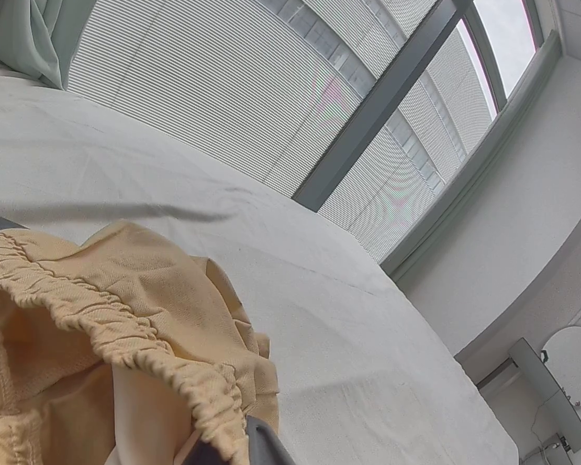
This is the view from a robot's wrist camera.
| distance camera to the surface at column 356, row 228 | 184.4 cm. |
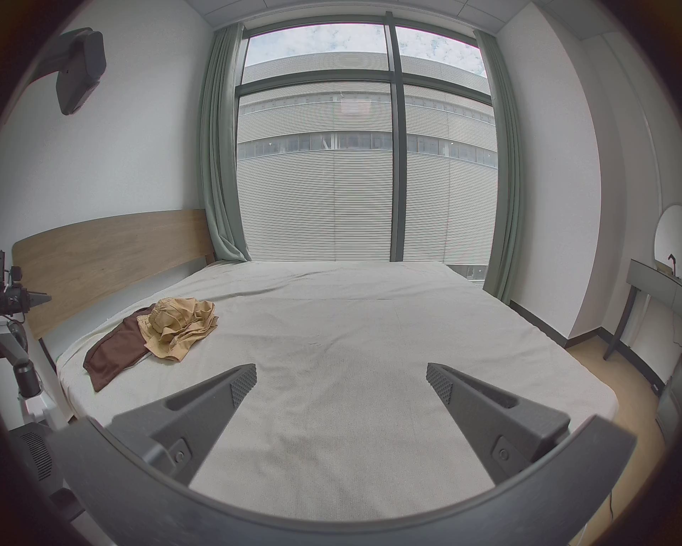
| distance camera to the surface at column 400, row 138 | 120.1 cm. |
